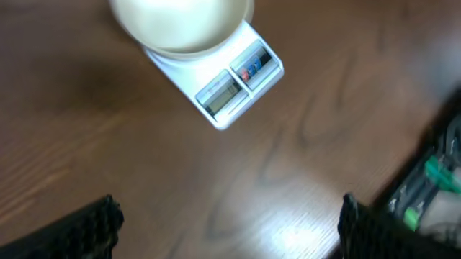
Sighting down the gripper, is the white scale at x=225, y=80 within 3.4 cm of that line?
Yes.
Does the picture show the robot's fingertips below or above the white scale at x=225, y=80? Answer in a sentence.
In the picture, the robot's fingertips are below the white scale at x=225, y=80.
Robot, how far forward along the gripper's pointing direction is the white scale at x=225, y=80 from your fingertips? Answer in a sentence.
The white scale at x=225, y=80 lies ahead of the gripper tips, along the gripper axis, by 28.8 cm.
